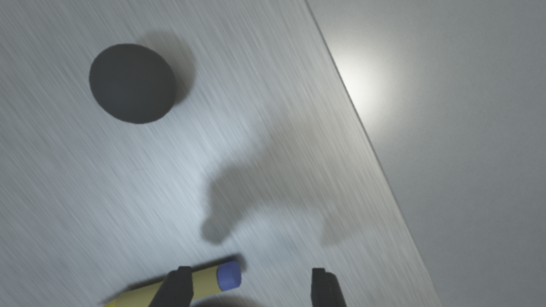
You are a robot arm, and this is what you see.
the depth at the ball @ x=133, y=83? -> 11cm
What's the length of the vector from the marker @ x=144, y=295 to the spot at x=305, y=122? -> 16cm
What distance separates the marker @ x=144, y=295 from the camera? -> 16cm
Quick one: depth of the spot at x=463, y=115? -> 88cm
